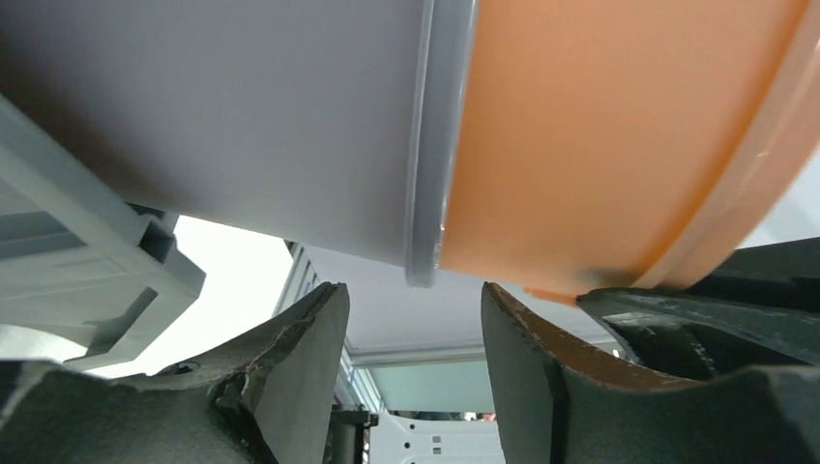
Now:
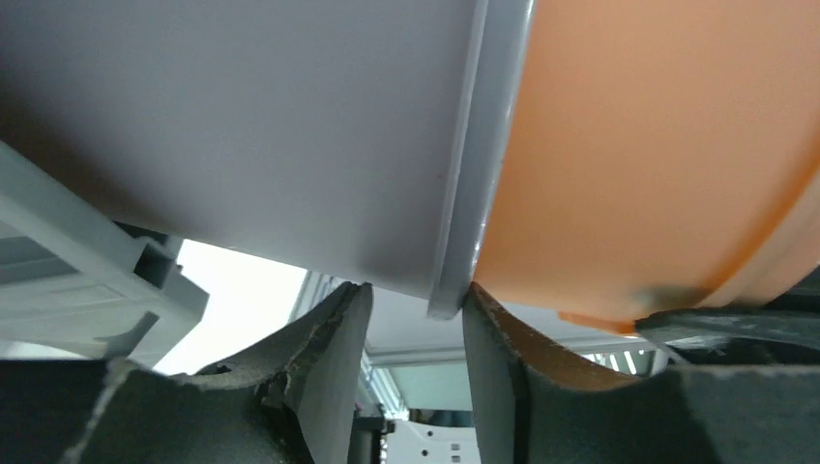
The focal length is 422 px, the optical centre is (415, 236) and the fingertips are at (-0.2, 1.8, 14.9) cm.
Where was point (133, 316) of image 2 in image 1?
[133, 293]
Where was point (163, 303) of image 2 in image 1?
[164, 278]
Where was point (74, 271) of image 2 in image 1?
[82, 244]
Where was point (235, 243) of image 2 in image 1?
[232, 220]
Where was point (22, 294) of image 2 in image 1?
[27, 268]
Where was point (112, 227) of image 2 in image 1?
[120, 203]
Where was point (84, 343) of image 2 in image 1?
[73, 326]
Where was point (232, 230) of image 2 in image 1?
[230, 208]
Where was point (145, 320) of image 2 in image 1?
[143, 297]
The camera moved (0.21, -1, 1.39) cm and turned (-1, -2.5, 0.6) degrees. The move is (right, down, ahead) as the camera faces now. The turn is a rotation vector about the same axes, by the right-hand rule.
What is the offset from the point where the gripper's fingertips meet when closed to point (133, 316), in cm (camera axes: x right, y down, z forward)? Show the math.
Match in image 1: (133, 293)
Lens distortion: small
With the camera's turn undone = (133, 293) rotated by (1, 2.5, -0.6) degrees = (160, 287)
Shift in y = 287 - 316 = -29 px
Pixels from centre = 287 - 236 = 51 px
Depth = (focal length * move down - pixels from centre * move ahead) / shift = (422 * (-1) - 51 * 1.39) / (-29) = (-422 - 70.89) / (-29) = -492.89 / (-29) = 17.0 cm
Right of the camera: about -11.5 cm
Down from the camera: about 3.3 cm
From the fingertips = (right, down, depth) - fingertips = (-11.5, 3.3, 17.0) - (-0.2, 1.8, 14.9) = (-11.3, 1.5, 2.1) cm
Is that point where the fingertips would close? no
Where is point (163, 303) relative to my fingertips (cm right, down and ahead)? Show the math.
Match in image 1: (164, 278)
Lens distortion: small
With the camera's turn undone = (164, 278) rotated by (1, 2.5, -0.6) degrees = (189, 272)
Shift in y = 272 - 303 = -31 px
Pixels from centre = 272 - 236 = 36 px
Depth = (focal length * move down - pixels from centre * move ahead) / shift = (422 * (-1) - 36 * 1.39) / (-31) = (-422 - 50.04) / (-31) = -472.04 / (-31) = 15.2 cm
Right of the camera = (x - centre x) * depth / focal length = (163 - 415) * 15.2 / 422 = -9.1 cm
Down from the camera = (y - centre y) * depth / focal length = (303 - 236) * 15.2 / 422 = 2.4 cm
From the fingertips = (right, down, depth) - fingertips = (-9.1, 2.4, 15.2) - (-0.2, 1.8, 14.9) = (-8.9, 0.6, 0.3) cm
Is that point where the fingertips would close? no
